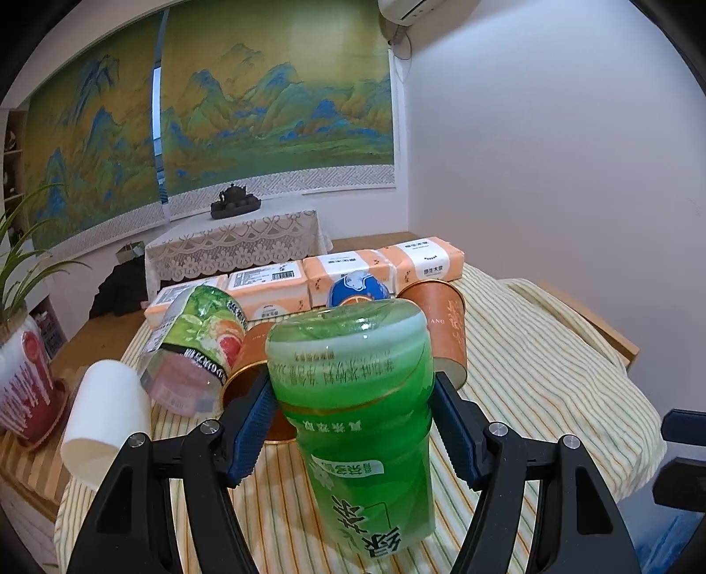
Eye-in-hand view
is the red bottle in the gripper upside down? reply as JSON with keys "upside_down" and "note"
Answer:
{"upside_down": true, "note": "the bottle in the gripper is green, not red"}
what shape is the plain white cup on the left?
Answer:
It's a slightly tapered cylinder.
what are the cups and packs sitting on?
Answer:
They're on a table covered with a striped cloth.
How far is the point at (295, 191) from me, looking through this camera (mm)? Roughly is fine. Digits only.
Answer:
1544
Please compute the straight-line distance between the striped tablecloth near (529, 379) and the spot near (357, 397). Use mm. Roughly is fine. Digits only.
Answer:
212
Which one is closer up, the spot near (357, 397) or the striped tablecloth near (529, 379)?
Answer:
spot near (357, 397)
